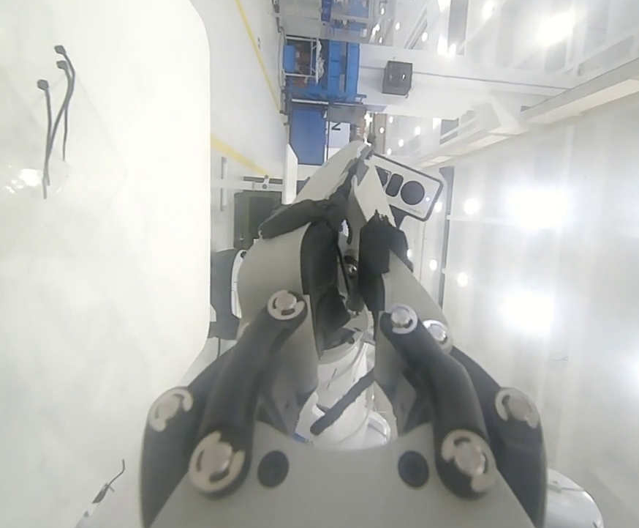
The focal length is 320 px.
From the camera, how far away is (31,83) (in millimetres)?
249

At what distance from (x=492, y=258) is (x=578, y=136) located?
6.996 ft

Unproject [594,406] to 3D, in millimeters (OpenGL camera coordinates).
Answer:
(3256, -1653, -3683)

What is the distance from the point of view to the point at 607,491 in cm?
353.7

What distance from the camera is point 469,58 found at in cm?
486.3

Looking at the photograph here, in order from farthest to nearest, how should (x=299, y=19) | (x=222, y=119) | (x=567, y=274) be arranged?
1. (x=299, y=19)
2. (x=567, y=274)
3. (x=222, y=119)

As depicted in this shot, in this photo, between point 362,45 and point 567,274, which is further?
point 362,45

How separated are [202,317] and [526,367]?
5194mm

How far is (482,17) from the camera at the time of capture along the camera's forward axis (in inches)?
191.36

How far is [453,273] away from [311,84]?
14.010ft

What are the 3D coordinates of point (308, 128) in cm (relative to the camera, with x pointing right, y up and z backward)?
(-15.7, 243.8, -565.8)

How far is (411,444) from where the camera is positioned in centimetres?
6.5

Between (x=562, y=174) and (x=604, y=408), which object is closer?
(x=604, y=408)

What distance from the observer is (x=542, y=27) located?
406.2cm

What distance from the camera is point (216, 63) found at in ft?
8.168

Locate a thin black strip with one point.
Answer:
(339, 410)

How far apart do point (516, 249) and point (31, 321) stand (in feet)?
18.251

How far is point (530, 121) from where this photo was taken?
14.793 feet
